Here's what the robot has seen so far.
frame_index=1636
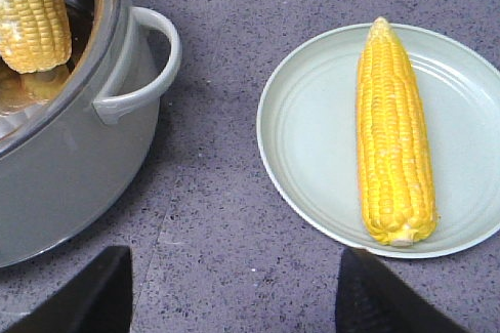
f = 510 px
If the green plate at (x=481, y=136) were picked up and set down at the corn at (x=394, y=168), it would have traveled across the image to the left.
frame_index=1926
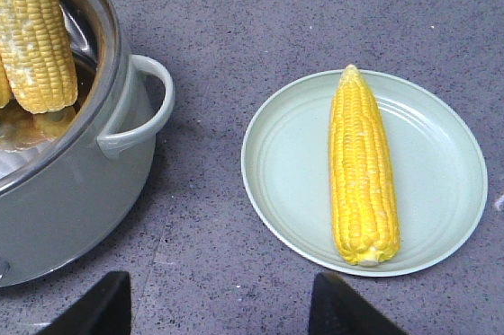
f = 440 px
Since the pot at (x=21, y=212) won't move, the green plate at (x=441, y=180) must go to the left in the image to meet it.
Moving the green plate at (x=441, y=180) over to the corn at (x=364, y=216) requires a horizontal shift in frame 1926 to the left.
